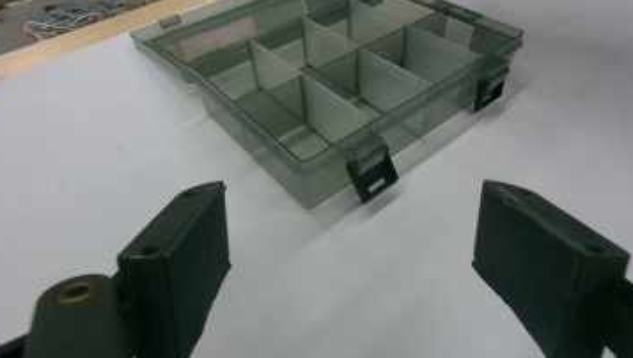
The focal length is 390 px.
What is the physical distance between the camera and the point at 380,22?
294 mm

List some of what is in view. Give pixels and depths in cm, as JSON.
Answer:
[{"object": "box", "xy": [337, 80], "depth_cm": 26.0}]

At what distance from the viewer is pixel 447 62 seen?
0.862 feet

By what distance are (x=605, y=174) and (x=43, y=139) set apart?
1.206 ft

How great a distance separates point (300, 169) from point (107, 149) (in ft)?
0.50

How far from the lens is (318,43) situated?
28.9 centimetres

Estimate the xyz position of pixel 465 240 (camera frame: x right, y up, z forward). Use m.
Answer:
(0.078, -0.032, 0.199)

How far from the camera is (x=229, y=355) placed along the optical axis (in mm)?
164

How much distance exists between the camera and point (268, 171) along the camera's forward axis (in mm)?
234

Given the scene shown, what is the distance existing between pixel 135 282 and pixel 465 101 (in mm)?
243

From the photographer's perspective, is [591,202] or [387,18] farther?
[387,18]

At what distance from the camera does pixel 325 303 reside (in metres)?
0.18

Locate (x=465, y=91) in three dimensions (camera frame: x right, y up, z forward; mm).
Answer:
(97, 57, 247)

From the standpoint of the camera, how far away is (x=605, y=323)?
6.9 centimetres

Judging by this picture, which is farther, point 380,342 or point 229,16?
point 229,16

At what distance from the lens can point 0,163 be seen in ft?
0.83

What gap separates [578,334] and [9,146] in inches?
12.98

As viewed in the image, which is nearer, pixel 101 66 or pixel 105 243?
pixel 105 243
